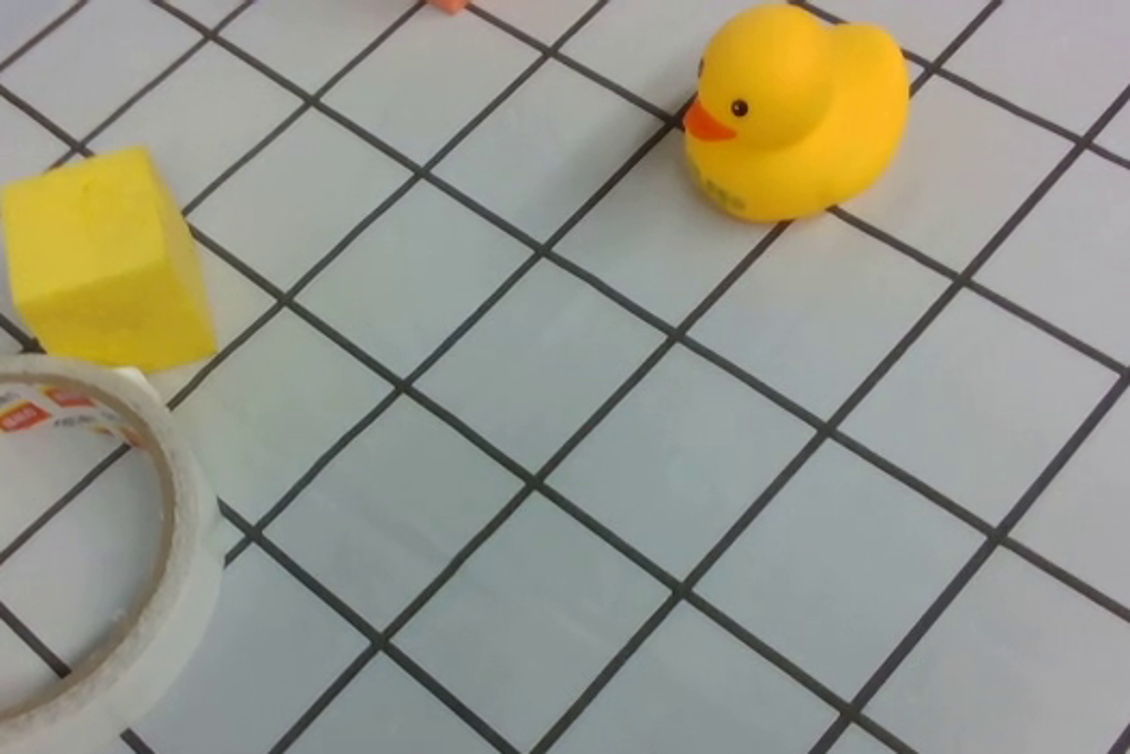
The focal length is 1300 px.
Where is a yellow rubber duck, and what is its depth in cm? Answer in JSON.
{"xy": [802, 108], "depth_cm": 27.0}
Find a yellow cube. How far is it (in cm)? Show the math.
Pixel: (102, 258)
Endpoints: (77, 162), (128, 366)
Span in the image = √((128 − 77)² + (366 − 162)²) = 210 px
Actual span ≈ 4.5 cm
Distance from the camera = focal length × actual span / span in the image = 1300 × 4.5 / 210 = 27.9 cm
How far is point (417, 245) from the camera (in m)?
0.308
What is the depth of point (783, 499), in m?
0.265
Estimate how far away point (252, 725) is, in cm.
25.8
